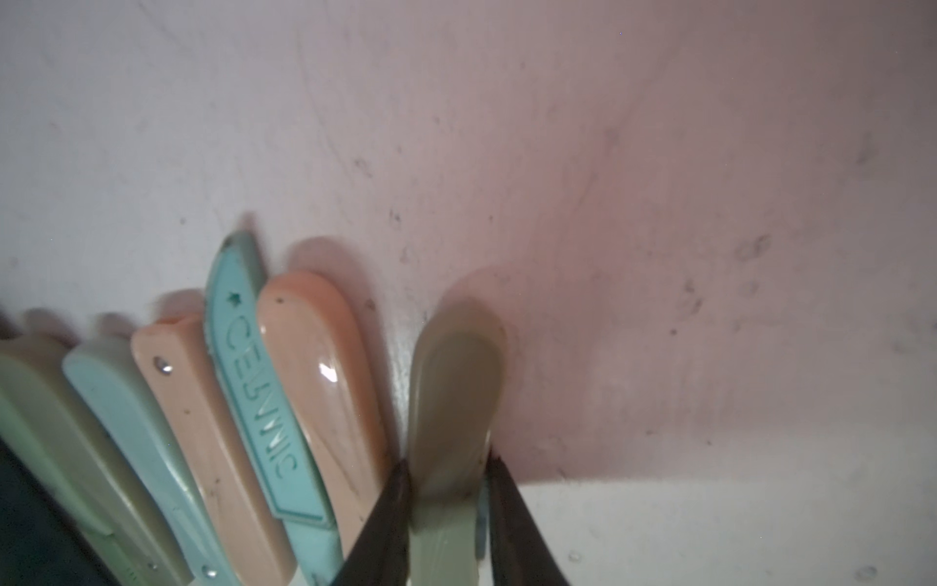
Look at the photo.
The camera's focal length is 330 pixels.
Input: How far above or below the gripper's pointing line is the olive fruit knife @ (x=457, y=375) in the wrist camera image? Tell me briefly.
Output: Should be 39 millimetres up.
Input: Depth to the olive fruit knife @ (x=457, y=375), please. Tell me briefly.
Output: Close to 74 millimetres.
